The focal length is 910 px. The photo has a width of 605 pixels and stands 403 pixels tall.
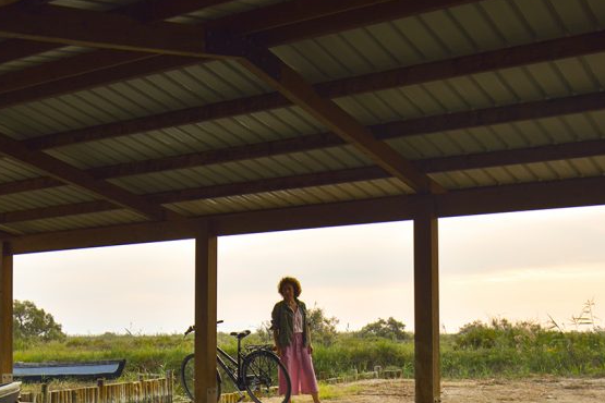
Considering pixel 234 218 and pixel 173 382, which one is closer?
pixel 234 218

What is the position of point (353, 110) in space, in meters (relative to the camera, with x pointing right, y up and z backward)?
(0.47, 0.85, -8.65)

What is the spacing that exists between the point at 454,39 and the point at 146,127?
353cm

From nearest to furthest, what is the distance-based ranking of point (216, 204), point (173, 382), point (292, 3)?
1. point (292, 3)
2. point (216, 204)
3. point (173, 382)

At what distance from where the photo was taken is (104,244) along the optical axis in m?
12.8

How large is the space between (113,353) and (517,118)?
56.1 feet

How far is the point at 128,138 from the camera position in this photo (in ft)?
32.6

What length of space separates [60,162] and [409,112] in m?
4.31

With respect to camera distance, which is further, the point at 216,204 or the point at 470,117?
the point at 216,204

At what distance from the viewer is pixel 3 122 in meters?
9.83

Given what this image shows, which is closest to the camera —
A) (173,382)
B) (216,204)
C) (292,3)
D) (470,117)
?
(292,3)

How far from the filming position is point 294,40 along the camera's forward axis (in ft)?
23.9

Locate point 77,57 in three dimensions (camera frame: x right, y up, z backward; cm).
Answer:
(-188, 121, -757)

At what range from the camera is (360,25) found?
6839 mm

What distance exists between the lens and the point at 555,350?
1963 centimetres

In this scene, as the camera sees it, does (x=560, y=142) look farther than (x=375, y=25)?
Yes

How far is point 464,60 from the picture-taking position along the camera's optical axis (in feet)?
24.9

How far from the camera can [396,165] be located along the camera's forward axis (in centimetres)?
922

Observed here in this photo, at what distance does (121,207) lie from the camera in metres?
11.7

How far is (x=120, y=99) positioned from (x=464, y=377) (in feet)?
38.5

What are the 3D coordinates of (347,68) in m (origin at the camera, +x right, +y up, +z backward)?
(0.38, 1.15, -7.97)

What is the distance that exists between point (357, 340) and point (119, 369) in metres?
8.60

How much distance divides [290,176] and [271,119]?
144 cm
